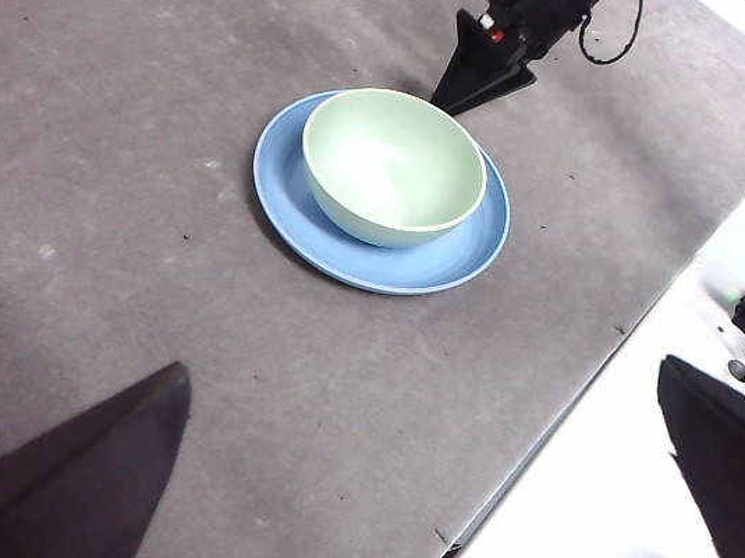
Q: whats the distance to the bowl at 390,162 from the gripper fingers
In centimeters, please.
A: 40.9 cm.
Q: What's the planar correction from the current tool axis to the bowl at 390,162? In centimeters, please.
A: 3.1 cm to the left / 6.3 cm down.
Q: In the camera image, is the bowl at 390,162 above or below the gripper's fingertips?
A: Above.
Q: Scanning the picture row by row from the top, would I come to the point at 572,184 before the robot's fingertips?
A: Yes.
